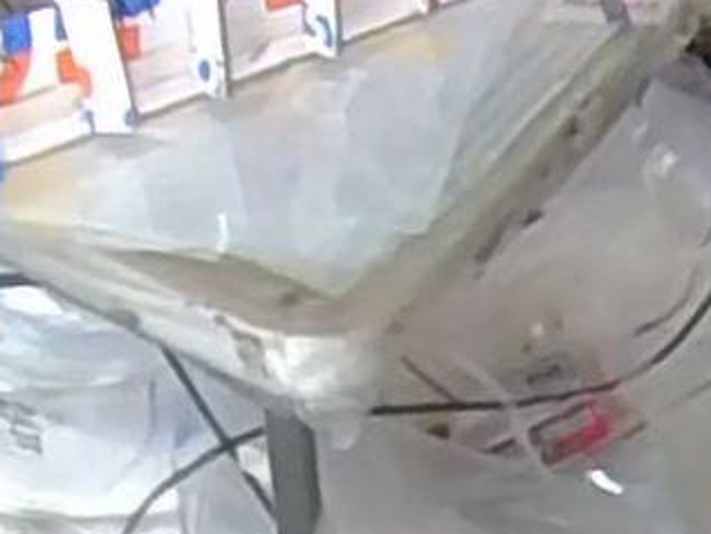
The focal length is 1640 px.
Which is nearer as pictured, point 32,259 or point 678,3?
point 32,259

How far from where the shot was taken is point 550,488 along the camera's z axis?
1.091m

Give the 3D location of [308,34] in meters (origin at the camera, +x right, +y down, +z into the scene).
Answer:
(-0.025, -0.123, 0.865)

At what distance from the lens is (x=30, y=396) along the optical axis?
4.278 ft

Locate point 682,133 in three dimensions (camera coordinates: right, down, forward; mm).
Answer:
(241, -98, 1205)

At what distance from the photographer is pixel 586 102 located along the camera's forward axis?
2.772 feet

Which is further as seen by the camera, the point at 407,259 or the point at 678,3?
the point at 678,3

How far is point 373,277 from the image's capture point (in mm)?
747

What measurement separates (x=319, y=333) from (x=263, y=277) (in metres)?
0.042

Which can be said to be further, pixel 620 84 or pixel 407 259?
pixel 620 84

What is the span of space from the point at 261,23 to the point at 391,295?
0.187 metres

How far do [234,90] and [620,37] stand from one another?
20.9 cm

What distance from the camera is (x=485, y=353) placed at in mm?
1256

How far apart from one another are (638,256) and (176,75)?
55.5cm

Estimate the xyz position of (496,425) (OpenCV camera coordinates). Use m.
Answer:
(0.100, 0.111, 1.172)

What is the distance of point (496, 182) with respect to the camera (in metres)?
0.795

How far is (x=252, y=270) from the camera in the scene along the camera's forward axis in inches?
29.50

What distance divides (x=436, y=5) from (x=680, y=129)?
0.354m

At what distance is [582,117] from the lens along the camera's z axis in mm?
840

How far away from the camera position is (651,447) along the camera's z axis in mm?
1161

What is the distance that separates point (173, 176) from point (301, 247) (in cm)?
12.4
